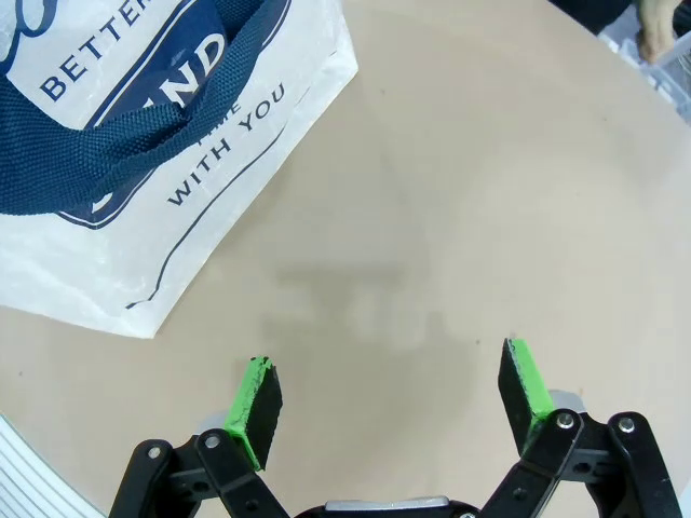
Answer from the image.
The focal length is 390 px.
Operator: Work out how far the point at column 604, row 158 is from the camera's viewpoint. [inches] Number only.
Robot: 11.0
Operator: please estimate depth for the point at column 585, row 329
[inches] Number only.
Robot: 10.0
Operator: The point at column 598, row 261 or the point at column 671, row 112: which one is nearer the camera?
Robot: point at column 598, row 261
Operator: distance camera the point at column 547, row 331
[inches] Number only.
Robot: 10.0
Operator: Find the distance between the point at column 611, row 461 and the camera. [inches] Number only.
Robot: 3.0
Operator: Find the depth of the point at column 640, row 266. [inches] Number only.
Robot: 10.5
